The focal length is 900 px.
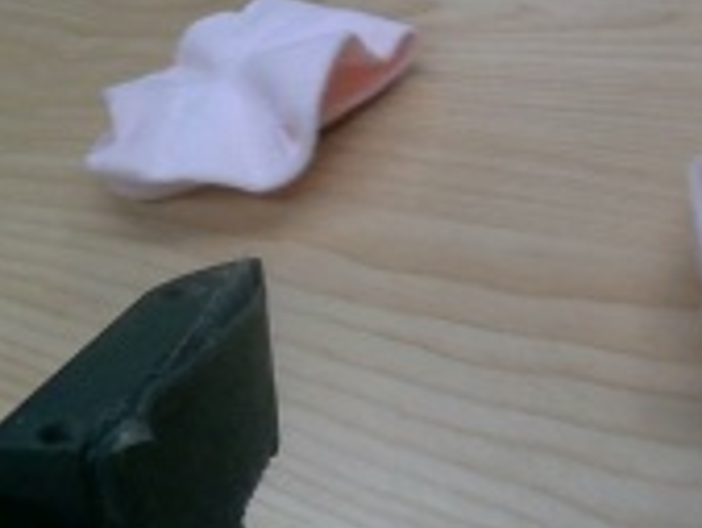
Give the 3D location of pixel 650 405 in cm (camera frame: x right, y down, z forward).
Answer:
(6.2, 2.9, 17.9)

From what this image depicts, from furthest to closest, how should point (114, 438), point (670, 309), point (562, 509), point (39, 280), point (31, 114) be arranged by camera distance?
1. point (31, 114)
2. point (39, 280)
3. point (670, 309)
4. point (562, 509)
5. point (114, 438)

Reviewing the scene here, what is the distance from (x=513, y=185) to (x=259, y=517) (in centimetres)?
10.4

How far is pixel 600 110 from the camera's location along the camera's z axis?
0.245 m

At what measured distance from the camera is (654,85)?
244 millimetres

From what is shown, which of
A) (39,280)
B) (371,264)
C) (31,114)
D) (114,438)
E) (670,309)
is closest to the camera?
(114,438)

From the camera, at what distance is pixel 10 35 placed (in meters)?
0.400

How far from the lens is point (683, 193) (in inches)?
8.42

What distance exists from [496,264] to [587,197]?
1.17 inches

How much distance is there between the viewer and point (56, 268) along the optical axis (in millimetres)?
283

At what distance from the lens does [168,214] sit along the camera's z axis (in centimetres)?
28.1

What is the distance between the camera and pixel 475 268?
0.223 m

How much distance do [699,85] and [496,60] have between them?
2.60 inches

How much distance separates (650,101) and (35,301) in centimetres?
18.1

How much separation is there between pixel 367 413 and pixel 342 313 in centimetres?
3.2

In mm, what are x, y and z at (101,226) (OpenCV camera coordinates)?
(-71, -11, 288)

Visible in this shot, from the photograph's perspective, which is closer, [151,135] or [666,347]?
[666,347]

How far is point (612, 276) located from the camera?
8.09 inches

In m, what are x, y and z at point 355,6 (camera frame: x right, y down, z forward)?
(0.003, -0.092, 0.327)

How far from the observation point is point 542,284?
21.1 cm

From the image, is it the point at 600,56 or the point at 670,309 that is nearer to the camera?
the point at 670,309

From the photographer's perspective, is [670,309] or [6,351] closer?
[670,309]

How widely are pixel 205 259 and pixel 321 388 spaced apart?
0.064 metres
